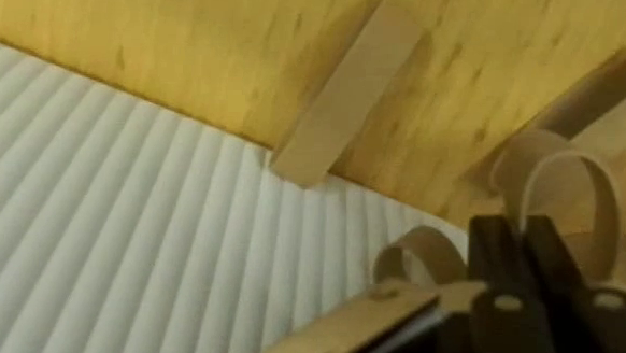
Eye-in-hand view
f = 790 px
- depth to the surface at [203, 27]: 21 cm
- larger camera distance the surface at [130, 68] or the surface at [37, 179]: the surface at [130, 68]
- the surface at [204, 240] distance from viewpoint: 18 cm
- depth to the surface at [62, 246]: 16 cm
